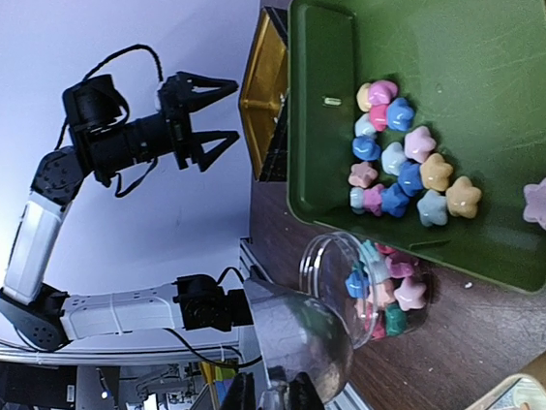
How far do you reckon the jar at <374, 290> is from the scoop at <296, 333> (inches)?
Roughly 5 in.
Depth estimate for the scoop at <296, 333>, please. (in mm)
The camera is 108 mm from the scoop at <296, 333>.
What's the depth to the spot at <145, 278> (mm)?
It's about 682 mm away.
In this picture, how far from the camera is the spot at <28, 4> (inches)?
18 in or so.
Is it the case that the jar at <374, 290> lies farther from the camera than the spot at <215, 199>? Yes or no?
no
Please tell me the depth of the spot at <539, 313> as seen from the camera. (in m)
About 0.12 m.
